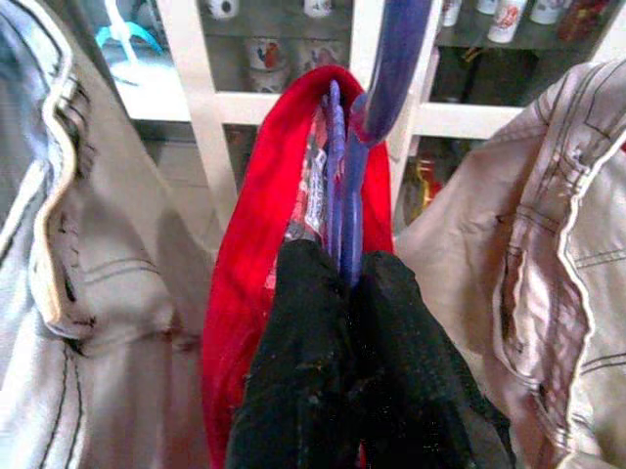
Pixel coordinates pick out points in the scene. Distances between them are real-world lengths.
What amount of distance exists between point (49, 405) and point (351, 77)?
0.508 feet

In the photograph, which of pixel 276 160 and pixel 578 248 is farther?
pixel 578 248

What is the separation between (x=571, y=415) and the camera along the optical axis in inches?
10.28

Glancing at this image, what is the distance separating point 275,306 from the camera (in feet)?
0.233

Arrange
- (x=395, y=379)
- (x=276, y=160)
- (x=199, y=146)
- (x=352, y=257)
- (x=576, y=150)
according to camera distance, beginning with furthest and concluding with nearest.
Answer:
1. (x=199, y=146)
2. (x=576, y=150)
3. (x=276, y=160)
4. (x=352, y=257)
5. (x=395, y=379)

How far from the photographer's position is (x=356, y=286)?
0.274 ft

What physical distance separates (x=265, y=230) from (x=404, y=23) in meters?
0.099

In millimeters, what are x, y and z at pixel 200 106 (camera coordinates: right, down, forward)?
(-198, -221, 708)

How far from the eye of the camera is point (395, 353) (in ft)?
0.208

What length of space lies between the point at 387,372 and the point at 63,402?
93 millimetres

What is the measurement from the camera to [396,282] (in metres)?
0.076

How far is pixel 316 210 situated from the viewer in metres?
0.139

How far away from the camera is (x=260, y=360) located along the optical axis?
0.205 feet

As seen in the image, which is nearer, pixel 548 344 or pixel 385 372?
pixel 385 372

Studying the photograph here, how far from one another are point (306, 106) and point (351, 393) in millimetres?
137

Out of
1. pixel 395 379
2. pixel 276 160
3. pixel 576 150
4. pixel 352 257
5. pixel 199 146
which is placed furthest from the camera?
pixel 199 146

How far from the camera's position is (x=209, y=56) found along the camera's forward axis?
0.682m

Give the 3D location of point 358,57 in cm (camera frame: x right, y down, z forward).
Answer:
(7.8, -27.8, 63.5)

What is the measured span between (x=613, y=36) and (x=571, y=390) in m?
0.565

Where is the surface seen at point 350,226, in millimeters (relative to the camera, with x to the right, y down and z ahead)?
(9, -1, 87)

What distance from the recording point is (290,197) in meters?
0.151

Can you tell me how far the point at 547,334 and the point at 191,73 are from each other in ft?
2.101

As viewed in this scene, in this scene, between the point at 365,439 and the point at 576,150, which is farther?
the point at 576,150
